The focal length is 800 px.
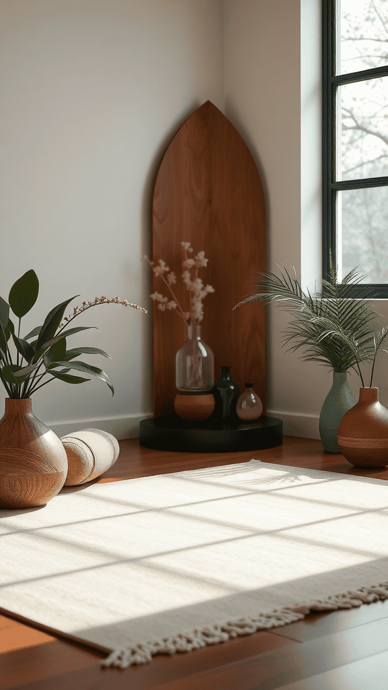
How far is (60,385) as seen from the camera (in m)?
4.28

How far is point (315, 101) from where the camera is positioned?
4.63m

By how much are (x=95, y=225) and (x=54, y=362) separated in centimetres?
177

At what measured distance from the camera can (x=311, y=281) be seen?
4656mm

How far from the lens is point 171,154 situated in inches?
181

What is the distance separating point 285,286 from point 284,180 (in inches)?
29.1

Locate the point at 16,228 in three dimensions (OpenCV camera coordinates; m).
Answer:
(-0.90, -0.59, 4.08)

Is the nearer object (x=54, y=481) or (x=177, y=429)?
(x=54, y=481)

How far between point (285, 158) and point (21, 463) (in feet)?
8.81

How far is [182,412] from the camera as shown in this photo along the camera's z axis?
14.3ft

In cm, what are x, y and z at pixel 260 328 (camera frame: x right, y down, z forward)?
(39, -10, 473)

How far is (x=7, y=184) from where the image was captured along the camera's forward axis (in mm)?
4051

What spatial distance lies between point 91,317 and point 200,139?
1250 millimetres

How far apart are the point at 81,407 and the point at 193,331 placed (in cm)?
74

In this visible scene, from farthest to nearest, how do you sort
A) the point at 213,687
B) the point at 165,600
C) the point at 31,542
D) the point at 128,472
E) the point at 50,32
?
1. the point at 50,32
2. the point at 128,472
3. the point at 31,542
4. the point at 165,600
5. the point at 213,687

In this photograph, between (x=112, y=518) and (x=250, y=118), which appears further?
(x=250, y=118)

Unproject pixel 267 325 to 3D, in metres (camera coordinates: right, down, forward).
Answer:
(0.43, -0.12, 4.78)

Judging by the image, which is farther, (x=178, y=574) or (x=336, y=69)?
(x=336, y=69)

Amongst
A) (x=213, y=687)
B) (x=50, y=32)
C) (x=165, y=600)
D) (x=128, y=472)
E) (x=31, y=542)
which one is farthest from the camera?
(x=50, y=32)

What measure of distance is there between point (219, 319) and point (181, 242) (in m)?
0.52

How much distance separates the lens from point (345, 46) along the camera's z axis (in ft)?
15.1

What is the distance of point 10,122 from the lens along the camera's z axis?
406cm

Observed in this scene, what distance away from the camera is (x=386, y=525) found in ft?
8.32
